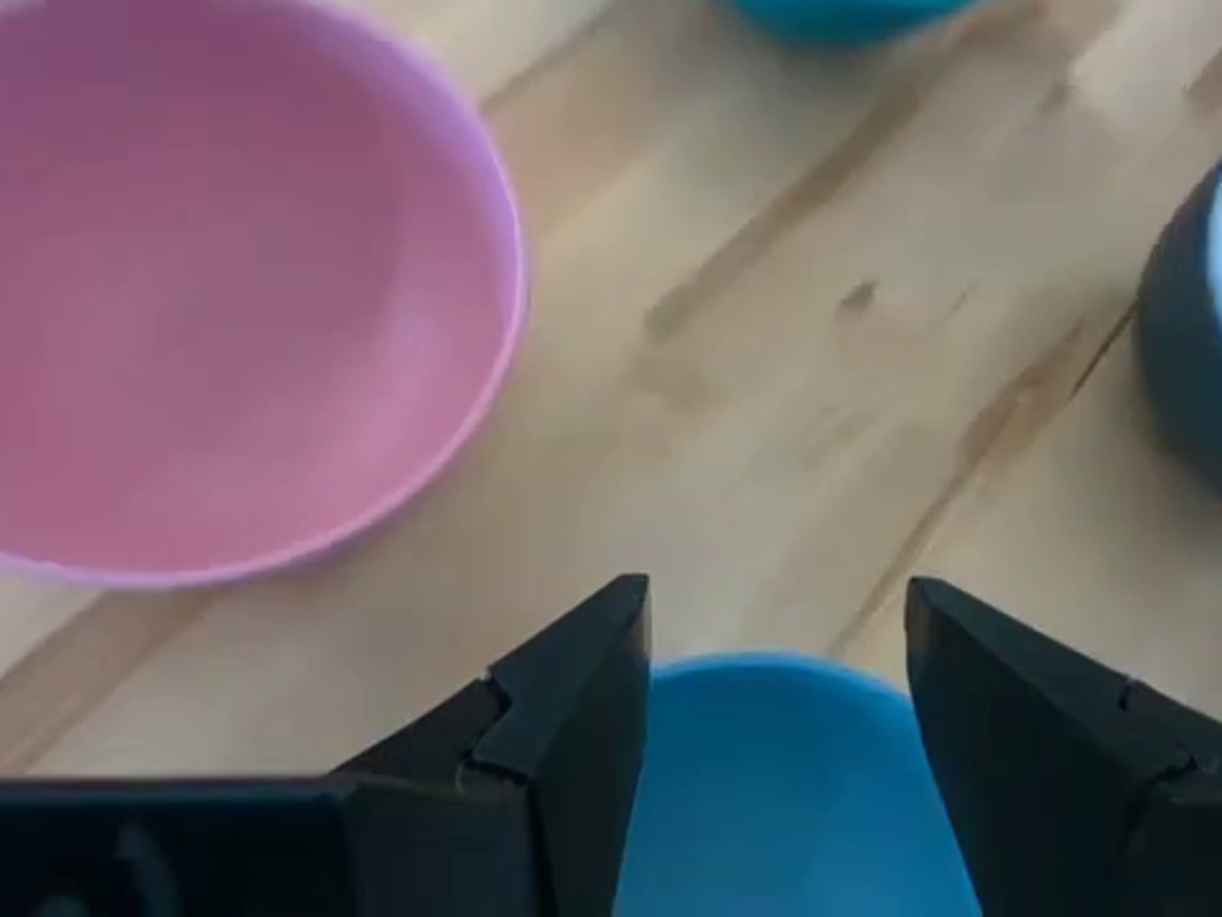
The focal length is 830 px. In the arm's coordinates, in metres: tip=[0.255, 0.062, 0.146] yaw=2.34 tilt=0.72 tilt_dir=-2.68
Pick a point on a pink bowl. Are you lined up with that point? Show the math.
Pink bowl: pixel (164, 281)
Spot straight below the gripper: (611, 687)
Gap right in the image ≈ -0.138 m
Gap up in the image ≈ 0.111 m
Image right, in the arm's axes = (cos(yaw), sin(yaw)) = (cos(2.34), sin(2.34)) = (-0.696, 0.718)
Image up, in the arm's axes = (-sin(yaw), cos(yaw)) = (-0.718, -0.696)
Move = gap right × image right + gap up × image up = -0.138 × (-0.696, 0.718) + 0.111 × (-0.718, -0.696) = (0.016, -0.176) m
Goal = tip + move = (0.255, 0.062) + (0.016, -0.176) = (0.271, -0.114) m
Length of the move = √(0.016² + (-0.176)²) = 0.177 m
Lined up (within 0.02 m)? 0.177 ≥ 0.02, so no
